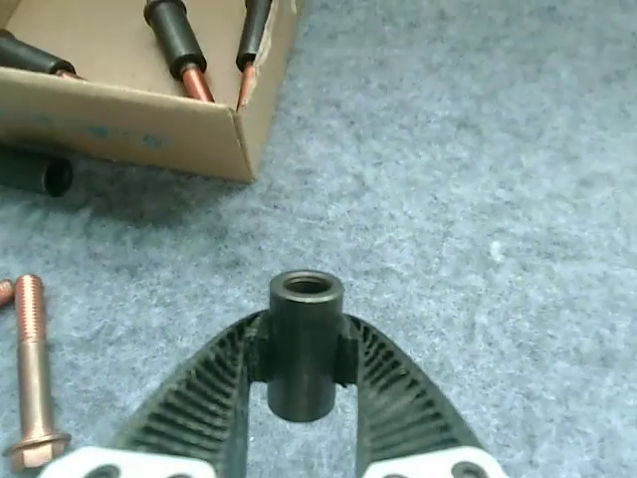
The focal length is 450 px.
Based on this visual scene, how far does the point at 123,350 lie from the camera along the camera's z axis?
0.581 ft

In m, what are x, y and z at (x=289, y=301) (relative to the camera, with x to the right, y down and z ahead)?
(-0.009, 0.014, 0.102)

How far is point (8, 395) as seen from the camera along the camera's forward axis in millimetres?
170

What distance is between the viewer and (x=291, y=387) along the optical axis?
109 mm

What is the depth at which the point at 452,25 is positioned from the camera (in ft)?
0.781

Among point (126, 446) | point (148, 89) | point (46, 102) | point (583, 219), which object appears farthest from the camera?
point (148, 89)

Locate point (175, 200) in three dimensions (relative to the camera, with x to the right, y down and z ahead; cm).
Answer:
(-6.9, -1.7, 20.1)

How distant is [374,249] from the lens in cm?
19.3

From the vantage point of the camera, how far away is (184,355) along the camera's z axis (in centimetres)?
17.6

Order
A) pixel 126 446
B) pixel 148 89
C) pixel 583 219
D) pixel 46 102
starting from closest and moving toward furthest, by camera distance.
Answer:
pixel 126 446
pixel 46 102
pixel 583 219
pixel 148 89

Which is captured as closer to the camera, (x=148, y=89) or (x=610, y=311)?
(x=610, y=311)

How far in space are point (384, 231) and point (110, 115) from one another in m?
0.119

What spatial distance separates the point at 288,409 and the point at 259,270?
8.5 cm

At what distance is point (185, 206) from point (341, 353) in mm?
121

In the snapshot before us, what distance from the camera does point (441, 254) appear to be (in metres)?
0.192

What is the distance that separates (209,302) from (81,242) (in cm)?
6.3

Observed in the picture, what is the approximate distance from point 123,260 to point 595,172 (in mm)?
213

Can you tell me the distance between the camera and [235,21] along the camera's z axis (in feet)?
0.775

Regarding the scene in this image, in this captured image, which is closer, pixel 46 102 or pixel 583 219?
pixel 46 102

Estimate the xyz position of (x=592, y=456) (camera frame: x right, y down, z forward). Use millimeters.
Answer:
(96, 79, 163)

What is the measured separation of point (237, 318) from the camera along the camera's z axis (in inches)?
7.15

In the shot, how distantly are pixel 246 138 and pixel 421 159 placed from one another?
0.082 metres

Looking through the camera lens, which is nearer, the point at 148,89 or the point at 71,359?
the point at 71,359
